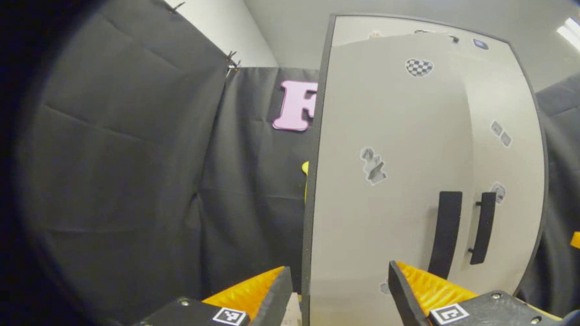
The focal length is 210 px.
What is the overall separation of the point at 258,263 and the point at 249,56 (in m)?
2.163

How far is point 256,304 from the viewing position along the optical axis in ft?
0.287

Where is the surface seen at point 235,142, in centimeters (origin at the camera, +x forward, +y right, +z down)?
(103.4, -28.2, -11.8)

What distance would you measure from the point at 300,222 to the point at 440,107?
0.800 m

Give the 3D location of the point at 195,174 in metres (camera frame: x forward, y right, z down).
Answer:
(0.929, -0.458, 0.059)

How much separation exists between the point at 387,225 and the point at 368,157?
0.130 metres

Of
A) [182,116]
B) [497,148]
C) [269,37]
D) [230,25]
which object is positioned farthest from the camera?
[269,37]

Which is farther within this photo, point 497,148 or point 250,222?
point 250,222

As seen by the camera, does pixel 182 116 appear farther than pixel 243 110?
No

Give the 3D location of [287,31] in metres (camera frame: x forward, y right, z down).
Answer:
(2.079, -0.130, -1.812)

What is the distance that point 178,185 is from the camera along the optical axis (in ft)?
2.691

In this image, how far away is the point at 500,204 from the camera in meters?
0.228

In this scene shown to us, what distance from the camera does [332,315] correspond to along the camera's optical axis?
30.8cm

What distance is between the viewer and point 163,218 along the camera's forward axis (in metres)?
0.716

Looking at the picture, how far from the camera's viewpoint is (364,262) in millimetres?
298

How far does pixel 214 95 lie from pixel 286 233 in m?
0.905

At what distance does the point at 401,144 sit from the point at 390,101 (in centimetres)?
9.1

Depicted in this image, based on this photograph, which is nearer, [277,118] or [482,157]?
[482,157]

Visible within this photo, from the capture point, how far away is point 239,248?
88.0 centimetres

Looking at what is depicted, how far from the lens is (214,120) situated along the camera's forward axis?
1069 millimetres

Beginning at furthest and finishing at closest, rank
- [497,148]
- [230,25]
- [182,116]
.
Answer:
[230,25] > [182,116] > [497,148]

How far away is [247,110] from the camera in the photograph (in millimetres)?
1090

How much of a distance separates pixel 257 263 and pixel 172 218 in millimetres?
444
